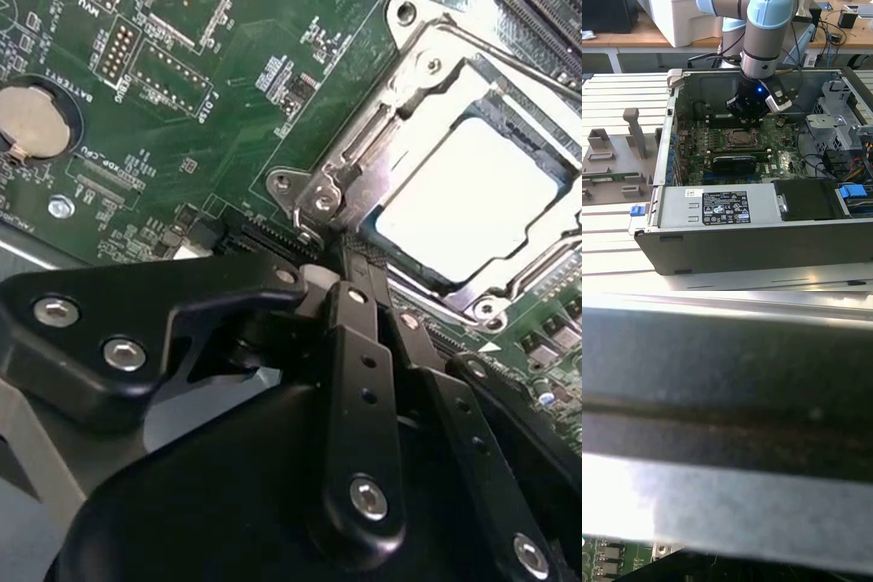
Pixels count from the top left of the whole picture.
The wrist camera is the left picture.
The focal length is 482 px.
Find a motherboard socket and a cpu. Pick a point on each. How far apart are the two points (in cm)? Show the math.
Motherboard socket: pixel (343, 163), depth ≈ 13.9 cm
Cpu: pixel (477, 194), depth ≈ 14.1 cm
Offset across the image ≈ 4.0 cm
Depth offset = 14.1 − 13.9 = 0.2 cm
Straight-line distance = √(offset across the image² + depth offset²) = √(4.0² + 0.2²) = 4.0 cm
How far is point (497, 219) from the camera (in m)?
0.147
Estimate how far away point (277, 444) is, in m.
0.076
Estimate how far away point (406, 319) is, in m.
0.131
